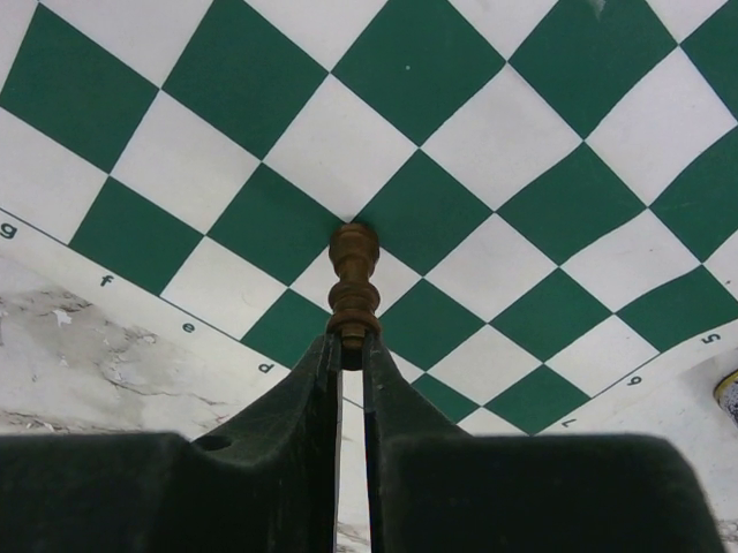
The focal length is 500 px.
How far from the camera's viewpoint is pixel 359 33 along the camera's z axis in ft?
0.476

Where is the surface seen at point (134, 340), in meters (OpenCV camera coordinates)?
(-0.101, 0.027, 0.214)

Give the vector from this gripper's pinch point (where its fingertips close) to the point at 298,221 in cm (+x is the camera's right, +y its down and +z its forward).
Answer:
(-2.1, -3.9, 3.2)

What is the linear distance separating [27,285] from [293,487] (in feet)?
0.648

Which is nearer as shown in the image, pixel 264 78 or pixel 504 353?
pixel 264 78

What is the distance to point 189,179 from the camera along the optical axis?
0.560ft

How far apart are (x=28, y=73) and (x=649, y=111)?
0.633ft

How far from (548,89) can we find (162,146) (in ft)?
0.409

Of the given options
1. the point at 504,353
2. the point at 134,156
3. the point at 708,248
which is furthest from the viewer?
the point at 504,353

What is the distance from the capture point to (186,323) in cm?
20.8

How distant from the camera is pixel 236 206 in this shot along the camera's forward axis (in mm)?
177

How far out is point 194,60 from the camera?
0.489ft

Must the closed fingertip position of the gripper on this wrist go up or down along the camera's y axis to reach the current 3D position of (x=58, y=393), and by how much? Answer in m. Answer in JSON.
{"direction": "down", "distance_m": 0.035}

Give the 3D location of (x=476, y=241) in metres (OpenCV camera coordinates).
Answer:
(0.040, -0.013, 0.186)

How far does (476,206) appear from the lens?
0.584ft

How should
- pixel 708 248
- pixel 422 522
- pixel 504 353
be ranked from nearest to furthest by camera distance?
pixel 422 522 → pixel 708 248 → pixel 504 353

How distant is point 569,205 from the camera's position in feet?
0.583

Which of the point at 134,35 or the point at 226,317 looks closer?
the point at 134,35

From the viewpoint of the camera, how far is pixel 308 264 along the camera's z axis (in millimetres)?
191

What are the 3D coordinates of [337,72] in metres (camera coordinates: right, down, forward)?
(-0.010, -0.062, 0.151)

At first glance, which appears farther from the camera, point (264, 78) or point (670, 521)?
point (264, 78)

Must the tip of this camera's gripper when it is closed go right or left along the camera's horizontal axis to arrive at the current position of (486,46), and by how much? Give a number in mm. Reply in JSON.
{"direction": "right", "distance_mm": 39}

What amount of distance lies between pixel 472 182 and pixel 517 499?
0.151 m

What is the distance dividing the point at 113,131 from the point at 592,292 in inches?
7.26

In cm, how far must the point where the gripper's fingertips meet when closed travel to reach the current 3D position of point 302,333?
6.7

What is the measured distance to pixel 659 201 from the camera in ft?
0.580

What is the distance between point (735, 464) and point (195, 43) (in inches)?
13.09
